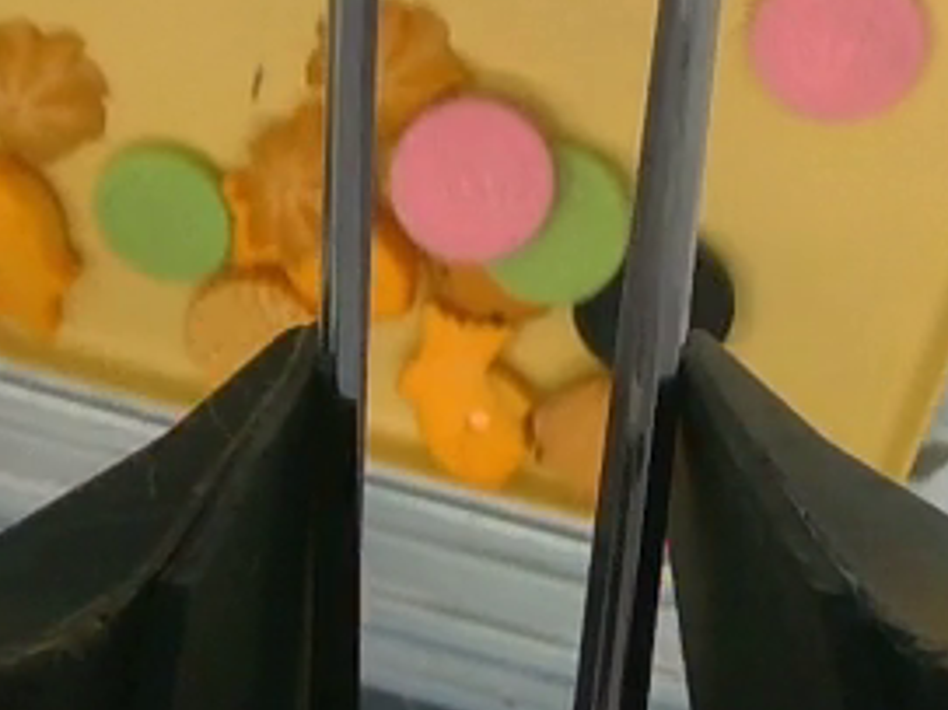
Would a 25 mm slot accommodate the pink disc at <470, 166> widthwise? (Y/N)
N
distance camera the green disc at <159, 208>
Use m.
0.408 m or so.
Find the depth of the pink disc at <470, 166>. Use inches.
I'd estimate 14.6 in.
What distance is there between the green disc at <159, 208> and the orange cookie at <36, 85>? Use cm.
That's roughly 4.9 cm.
